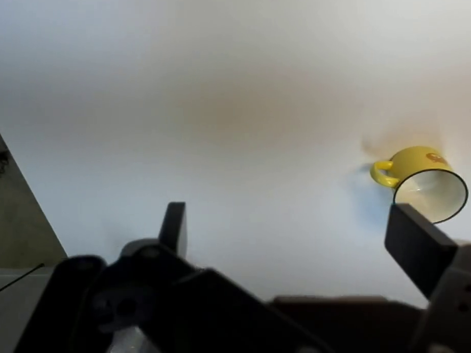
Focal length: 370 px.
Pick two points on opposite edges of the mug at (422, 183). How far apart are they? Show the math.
True size ≈ 11.7 cm
Opposite edges: (396, 154), (451, 217)
Size in the image = √((451 − 396)² + (217 − 154)²) = 84 px
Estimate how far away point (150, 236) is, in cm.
79.3
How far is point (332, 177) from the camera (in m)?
0.630
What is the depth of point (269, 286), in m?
0.805
